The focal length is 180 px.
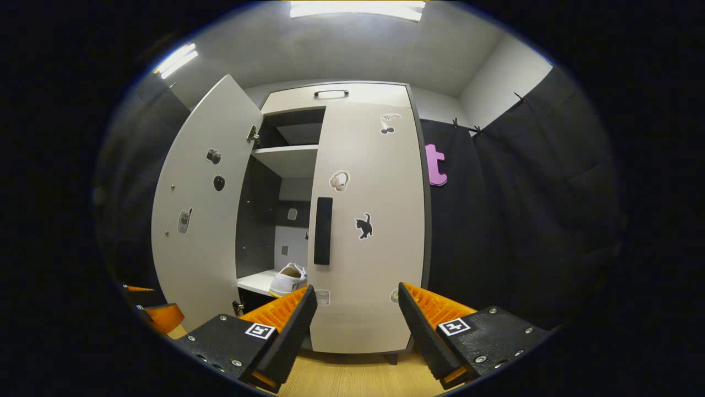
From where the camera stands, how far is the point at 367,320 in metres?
0.327

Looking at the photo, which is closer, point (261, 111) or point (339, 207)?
point (339, 207)

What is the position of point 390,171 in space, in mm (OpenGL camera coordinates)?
(87, 84, -406)

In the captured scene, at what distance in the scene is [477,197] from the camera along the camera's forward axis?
0.840 metres

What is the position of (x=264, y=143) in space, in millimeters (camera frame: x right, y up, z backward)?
(-325, 246, -545)

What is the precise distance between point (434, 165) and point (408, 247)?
2.441ft

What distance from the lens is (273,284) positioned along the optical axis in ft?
1.213

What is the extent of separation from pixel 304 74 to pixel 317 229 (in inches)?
87.97

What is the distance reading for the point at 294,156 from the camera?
21.18 inches

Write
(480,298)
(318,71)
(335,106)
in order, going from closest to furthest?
(335,106), (480,298), (318,71)

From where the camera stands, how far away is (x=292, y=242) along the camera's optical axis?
2.341 feet

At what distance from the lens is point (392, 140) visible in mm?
428

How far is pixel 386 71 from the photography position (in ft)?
4.931

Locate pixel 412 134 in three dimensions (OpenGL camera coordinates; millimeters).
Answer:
(163, 215, -433)

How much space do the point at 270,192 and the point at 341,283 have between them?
0.511m

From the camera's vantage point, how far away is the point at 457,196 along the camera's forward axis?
86.0cm

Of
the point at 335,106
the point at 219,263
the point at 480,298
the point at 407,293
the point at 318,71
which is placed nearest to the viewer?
the point at 407,293

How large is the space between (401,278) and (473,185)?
849 millimetres

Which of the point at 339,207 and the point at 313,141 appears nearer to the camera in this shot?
the point at 339,207

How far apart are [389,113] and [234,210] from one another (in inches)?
22.16

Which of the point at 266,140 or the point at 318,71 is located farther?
the point at 318,71

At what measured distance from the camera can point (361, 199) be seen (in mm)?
391

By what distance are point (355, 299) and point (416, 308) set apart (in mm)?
296
